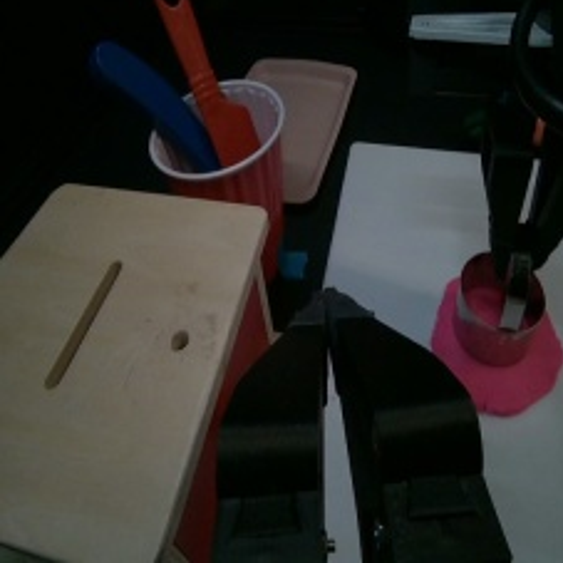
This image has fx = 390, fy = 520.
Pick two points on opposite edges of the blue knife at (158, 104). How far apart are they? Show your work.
Physical size ≈ 2.6 cm
Opposite edges: (149, 114), (174, 89)
Apparent size = √((174 - 149)² + (114 - 89)²) = 35 px
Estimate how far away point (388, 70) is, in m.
0.494
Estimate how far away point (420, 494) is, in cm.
7.0
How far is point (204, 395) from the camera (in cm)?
16.4
